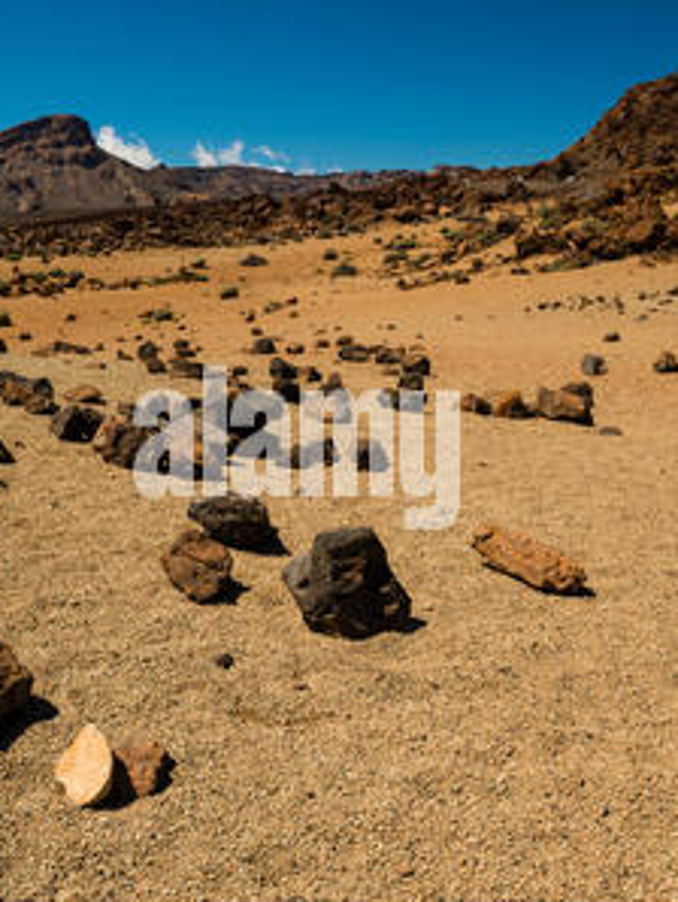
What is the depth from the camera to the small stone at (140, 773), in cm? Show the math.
Edges: (115, 762), (174, 762)
Real size across the view ≈ 23.6 cm
Size in the image = 174 − 115 = 59 px
Focal length ≈ 730 px
Distance = focal length × real size / size in the image = 730 × 23.6 / 59 = 292.0 cm
